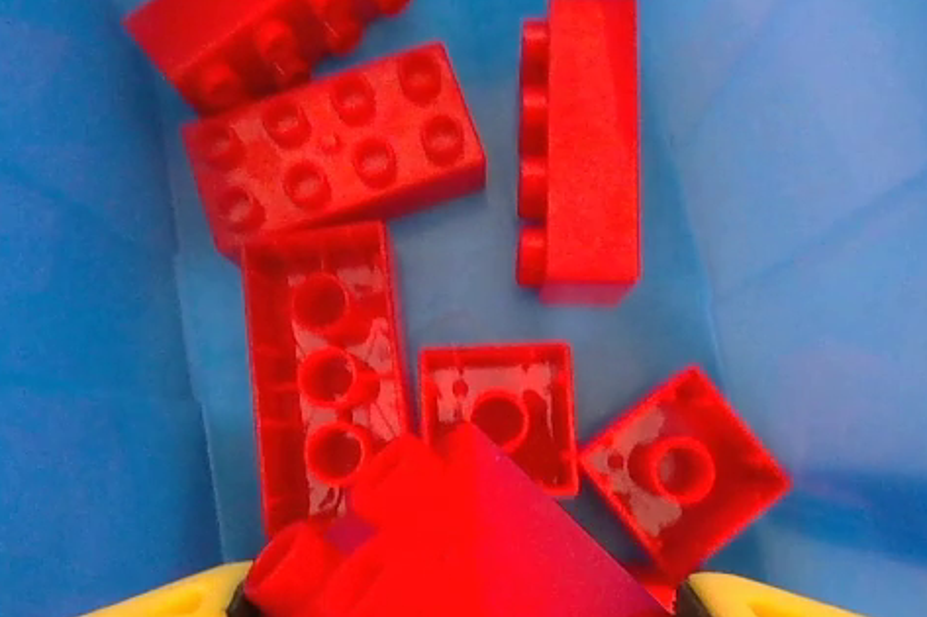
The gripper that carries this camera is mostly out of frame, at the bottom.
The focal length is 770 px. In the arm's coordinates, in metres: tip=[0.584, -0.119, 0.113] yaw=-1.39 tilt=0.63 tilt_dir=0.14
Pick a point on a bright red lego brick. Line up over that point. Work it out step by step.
Bright red lego brick: pixel (481, 578)
Spot straight below the gripper: (480, 610)
Error right in the picture ≈ -0.001 m
Error up in the picture ≈ 0.007 m
Picture right, in the arm's axes = (cos(yaw), sin(yaw)) = (cos(-1.39), sin(-1.39)) = (0.180, -0.984)
Picture up, in the arm's axes = (-sin(yaw), cos(yaw)) = (0.984, 0.180)
Move = error right × picture right + error up × picture up = -0.001 × (0.180, -0.984) + 0.007 × (0.984, 0.180) = (0.007, 0.002) m
Goal = tip + move = (0.584, -0.119) + (0.007, 0.002) = (0.591, -0.117) m
Distance to move = √(0.007² + 0.002²) = 0.007 m
Already lined up (within 0.02 m)? 0.007 < 0.02, so yes
